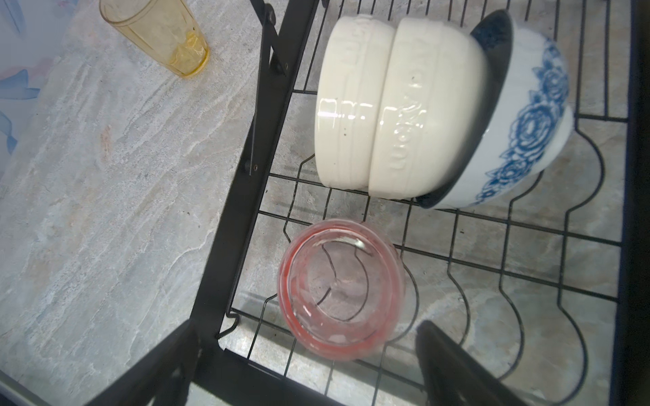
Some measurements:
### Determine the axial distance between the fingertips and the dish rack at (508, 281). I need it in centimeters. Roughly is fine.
8 cm

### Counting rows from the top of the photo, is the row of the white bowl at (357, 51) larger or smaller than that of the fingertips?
Smaller

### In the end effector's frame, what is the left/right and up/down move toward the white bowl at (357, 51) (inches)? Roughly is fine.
1 in right; 4 in up

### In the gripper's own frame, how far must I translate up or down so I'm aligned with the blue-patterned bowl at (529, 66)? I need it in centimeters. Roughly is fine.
9 cm up

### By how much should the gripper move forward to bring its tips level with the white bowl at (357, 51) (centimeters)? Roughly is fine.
8 cm

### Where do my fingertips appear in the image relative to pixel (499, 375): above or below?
Above

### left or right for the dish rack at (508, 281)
Right

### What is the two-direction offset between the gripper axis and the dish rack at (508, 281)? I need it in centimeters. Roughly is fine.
17 cm right; 5 cm down

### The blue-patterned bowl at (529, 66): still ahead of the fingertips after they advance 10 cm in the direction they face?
No

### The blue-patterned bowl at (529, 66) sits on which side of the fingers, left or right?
Right

